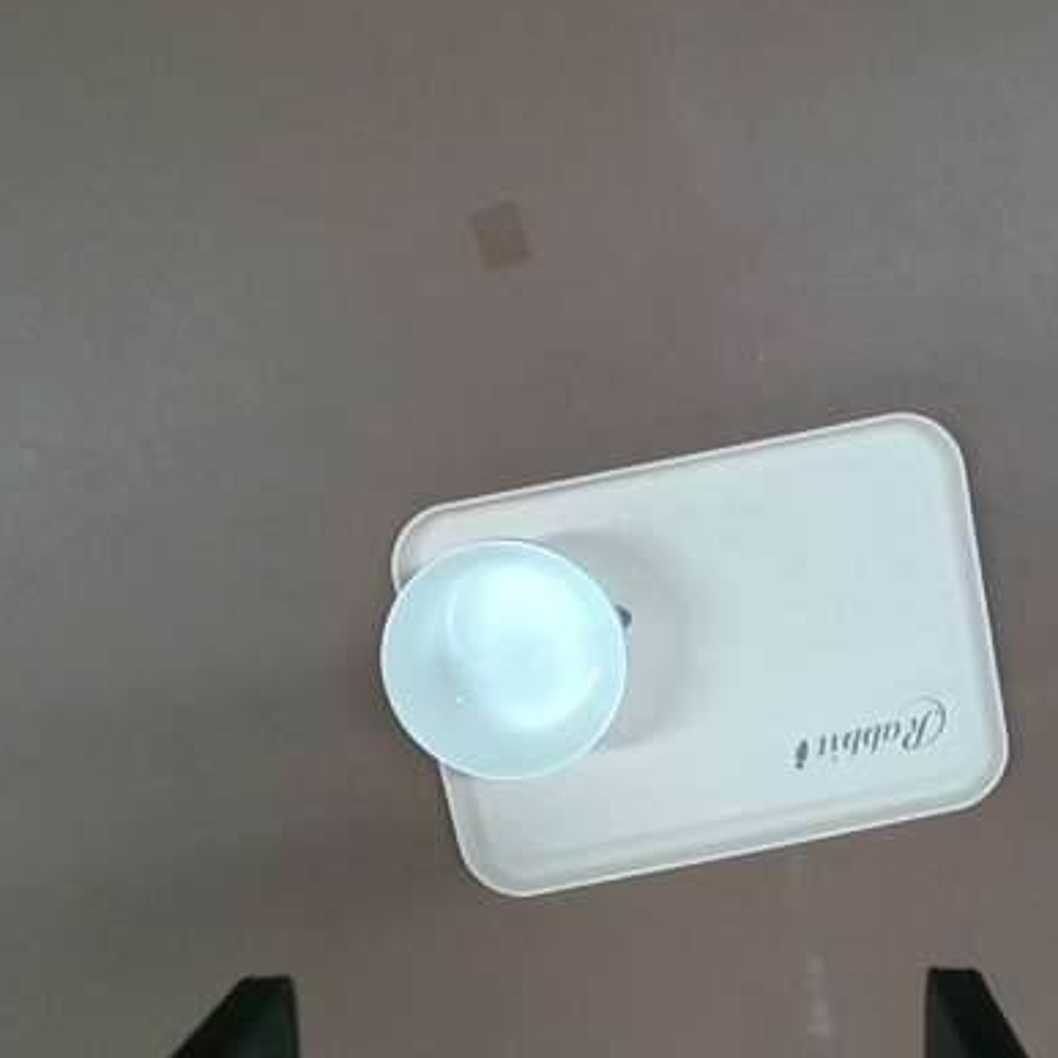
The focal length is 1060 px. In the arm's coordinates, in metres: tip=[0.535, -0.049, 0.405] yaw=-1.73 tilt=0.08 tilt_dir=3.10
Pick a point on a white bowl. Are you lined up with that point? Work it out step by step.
White bowl: at (501, 660)
Spot straight below the gripper: (657, 579)
Offset right in the image: about -0.082 m
Offset up in the image: about -0.038 m
Image right, in the arm's axes = (cos(yaw), sin(yaw)) = (cos(-1.73), sin(-1.73)) = (-0.159, -0.987)
Image up, in the arm's axes = (-sin(yaw), cos(yaw)) = (0.987, -0.159)
Move = offset right * image right + offset up * image up = -0.082 * (-0.159, -0.987) + (-0.038) * (0.987, -0.159) = (-0.024, 0.087) m
New position = tip + move = (0.535, -0.049) + (-0.024, 0.087) = (0.511, 0.038) m
Length of the move = sqrt((-0.024)^2 + 0.087^2) = 0.090 m
Lined up (within 0.02 m)? 0.090 >= 0.02, so no
